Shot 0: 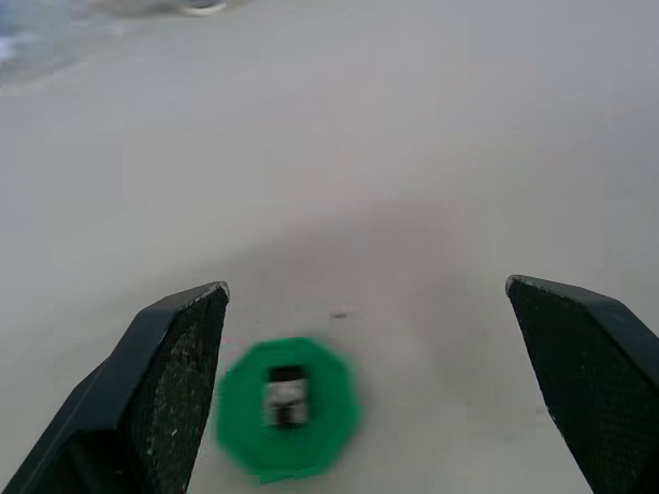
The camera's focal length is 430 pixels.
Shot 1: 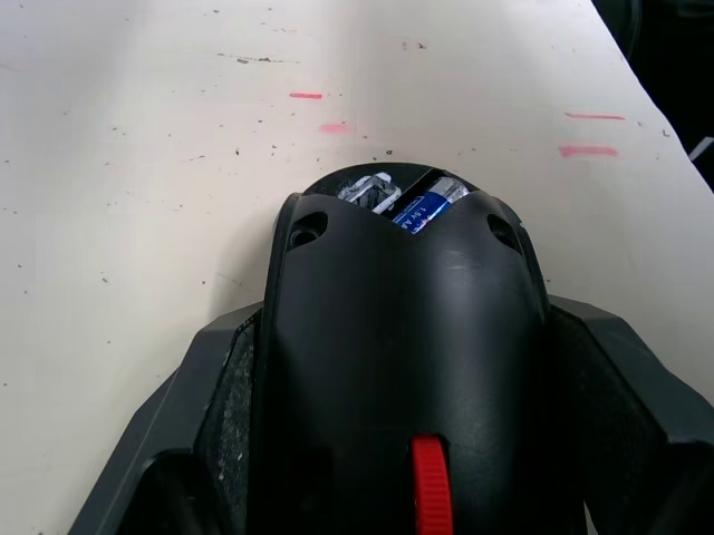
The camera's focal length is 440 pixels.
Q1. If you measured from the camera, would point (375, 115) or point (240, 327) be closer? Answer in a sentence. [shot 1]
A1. The closer one is point (240, 327).

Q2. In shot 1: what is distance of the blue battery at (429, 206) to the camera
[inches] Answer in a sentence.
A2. That's 4.0 in.

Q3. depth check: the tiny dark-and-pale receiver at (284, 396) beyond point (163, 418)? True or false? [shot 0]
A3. True

